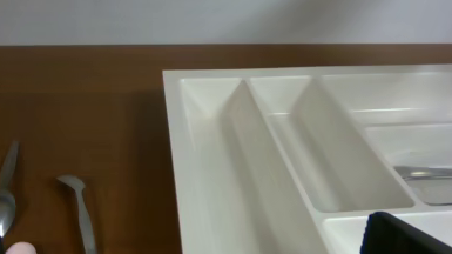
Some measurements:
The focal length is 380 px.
The lateral correction needed for the spoon near <0, 206> is to the left.
For the fingertips to be even with the spoon near <0, 206>, the arm must advance 16.6 centimeters.
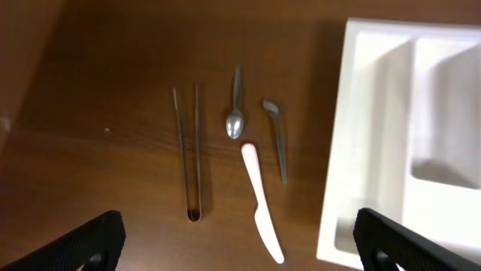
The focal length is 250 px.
The lateral correction needed for the thin metal utensil near <194, 213> is to the left.
For the fingertips to be even with the spoon near <234, 121>, the arm must advance 27.8 centimeters.
